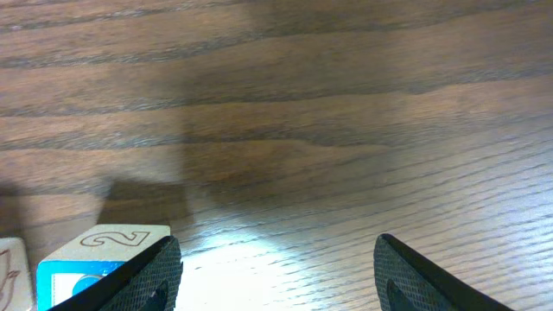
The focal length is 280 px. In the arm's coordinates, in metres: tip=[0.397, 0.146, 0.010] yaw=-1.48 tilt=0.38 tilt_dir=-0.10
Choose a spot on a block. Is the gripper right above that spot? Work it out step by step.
Block: pixel (104, 247)
Where the gripper would land: (269, 236)
Error right in the picture ≈ -0.054 m
Error up in the picture ≈ 0.005 m (as if seen from straight overhead; perspective puts the point's pixel below the landing spot)
Picture right, in the arm's axes = (cos(yaw), sin(yaw)) = (cos(-1.48), sin(-1.48)) = (0.091, -0.996)
Picture up, in the arm's axes = (-sin(yaw), cos(yaw)) = (0.996, 0.091)
Move = error right × picture right + error up × picture up = -0.054 × (0.091, -0.996) + 0.005 × (0.996, 0.091) = (0.000, 0.054) m
Target = tip + move = (0.397, 0.146) + (0.000, 0.054) = (0.397, 0.200) m
Length of the move = √(0.000² + 0.054²) = 0.054 m
Lined up (within 0.02 m)? 0.054 ≥ 0.02, so no
